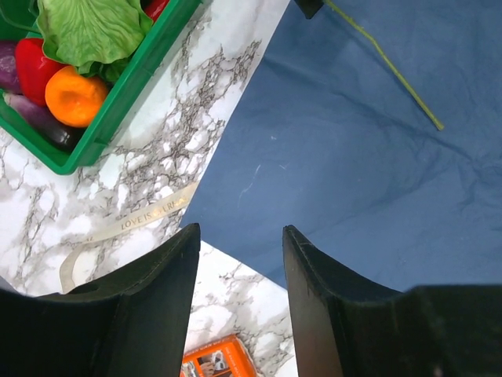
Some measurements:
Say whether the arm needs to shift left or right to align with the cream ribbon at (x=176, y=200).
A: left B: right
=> A
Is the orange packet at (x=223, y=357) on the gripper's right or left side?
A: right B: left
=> B
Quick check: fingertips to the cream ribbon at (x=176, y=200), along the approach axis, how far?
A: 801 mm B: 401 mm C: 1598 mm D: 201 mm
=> D
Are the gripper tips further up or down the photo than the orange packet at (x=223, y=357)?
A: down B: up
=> B
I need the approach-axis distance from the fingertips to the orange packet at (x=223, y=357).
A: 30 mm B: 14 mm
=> B
